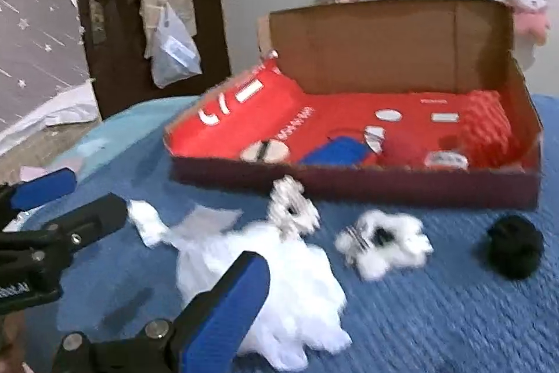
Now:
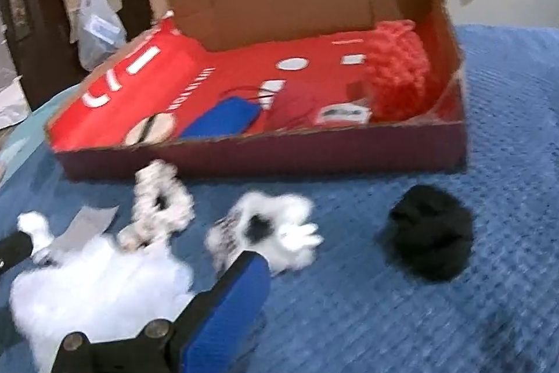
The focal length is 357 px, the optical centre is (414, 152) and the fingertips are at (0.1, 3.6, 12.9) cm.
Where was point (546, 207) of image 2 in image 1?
out of view
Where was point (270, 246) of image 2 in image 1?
[397, 249]
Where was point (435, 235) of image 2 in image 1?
[519, 246]
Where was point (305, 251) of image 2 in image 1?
[421, 254]
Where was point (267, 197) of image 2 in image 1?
[387, 215]
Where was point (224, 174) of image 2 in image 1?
[344, 195]
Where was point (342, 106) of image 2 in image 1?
[445, 154]
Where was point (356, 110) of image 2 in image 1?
[458, 158]
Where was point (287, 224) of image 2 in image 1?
[409, 235]
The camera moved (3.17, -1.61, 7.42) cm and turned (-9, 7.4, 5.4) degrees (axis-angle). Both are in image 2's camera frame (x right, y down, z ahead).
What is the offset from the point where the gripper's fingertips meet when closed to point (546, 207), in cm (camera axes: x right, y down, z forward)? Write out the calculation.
Same point in image 1: out of view, so can't triangulate
Depth ≈ 18.8 cm
Right of the camera ≈ 7.4 cm
Down from the camera ≈ 3.1 cm
From the fingertips = (right, down, depth) - fingertips = (7.4, 3.1, 18.8) - (0.1, 3.6, 12.9) = (7.3, -0.5, 5.9) cm
Between the fingers? no
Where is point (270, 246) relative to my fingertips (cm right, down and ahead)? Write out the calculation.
Same point in image 1: (397, 249)
Lens distortion: too large to triangulate
Depth ≈ 16.0 cm
Right of the camera ≈ -7.0 cm
Down from the camera ≈ 4.6 cm
From the fingertips = (right, down, depth) - fingertips = (-7.0, 4.6, 16.0) - (0.1, 3.6, 12.9) = (-7.1, 1.0, 3.1) cm
Between the fingers? no
